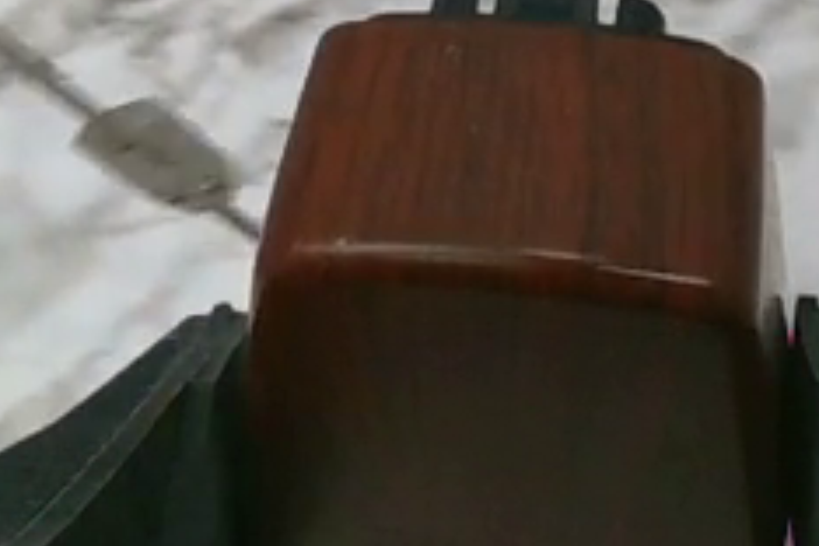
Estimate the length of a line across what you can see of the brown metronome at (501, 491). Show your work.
Physical span ~ 4.3 cm
Edges: (257, 491), (782, 491)
Span in the image = 782 - 257 = 525 px
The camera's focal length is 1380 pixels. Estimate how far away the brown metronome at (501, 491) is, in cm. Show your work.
Depth = focal length * physical span / span in the image = 1380 * 4.3 / 525 = 11.3 cm
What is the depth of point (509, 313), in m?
0.098
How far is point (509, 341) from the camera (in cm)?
9.9
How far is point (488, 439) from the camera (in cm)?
10.2
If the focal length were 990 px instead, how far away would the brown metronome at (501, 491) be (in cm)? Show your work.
Depth = focal length * physical span / span in the image = 990 * 4.3 / 525 = 8.1 cm
